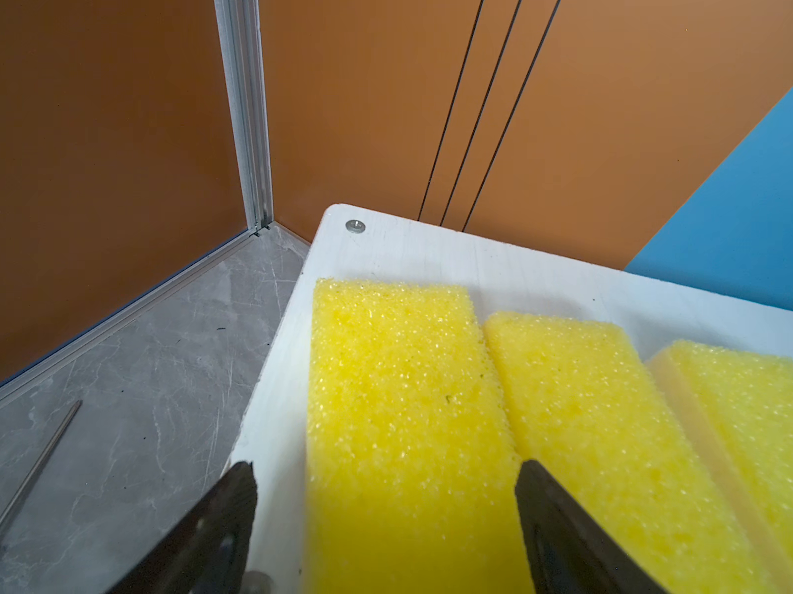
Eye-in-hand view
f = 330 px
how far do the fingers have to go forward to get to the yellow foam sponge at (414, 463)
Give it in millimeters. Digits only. 5
